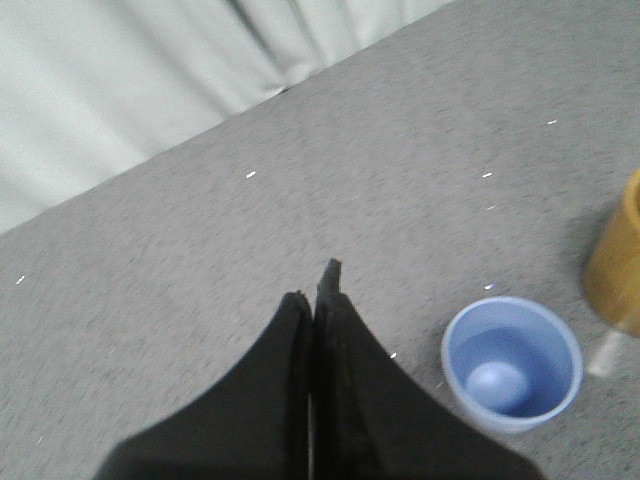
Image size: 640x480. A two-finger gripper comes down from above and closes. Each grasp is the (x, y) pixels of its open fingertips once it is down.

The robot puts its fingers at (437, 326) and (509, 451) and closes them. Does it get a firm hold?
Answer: Yes

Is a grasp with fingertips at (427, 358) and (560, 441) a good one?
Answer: Yes

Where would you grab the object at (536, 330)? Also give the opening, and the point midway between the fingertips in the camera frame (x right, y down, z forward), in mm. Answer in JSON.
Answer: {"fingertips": [[441, 369], [561, 418]], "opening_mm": 90, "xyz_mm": [137, 135, 381]}

